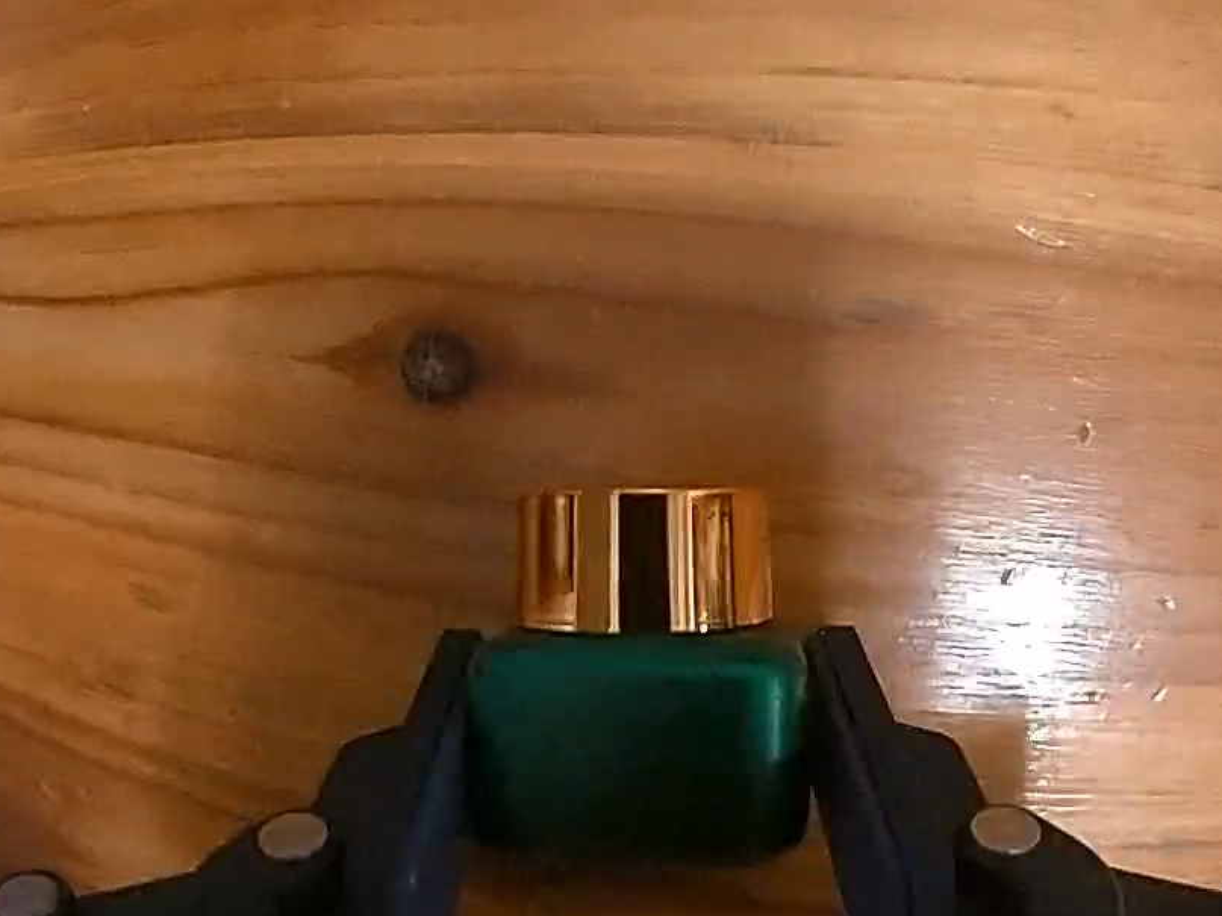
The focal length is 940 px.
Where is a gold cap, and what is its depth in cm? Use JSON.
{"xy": [633, 557], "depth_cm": 10.1}
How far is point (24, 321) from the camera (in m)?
0.152
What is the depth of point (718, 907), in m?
0.122
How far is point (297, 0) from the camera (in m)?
0.149
